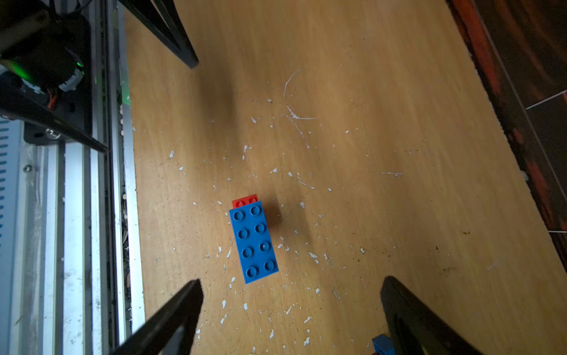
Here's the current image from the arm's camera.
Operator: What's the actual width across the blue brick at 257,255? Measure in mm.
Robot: About 31 millimetres.
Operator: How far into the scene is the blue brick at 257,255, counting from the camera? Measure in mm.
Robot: About 181 millimetres.
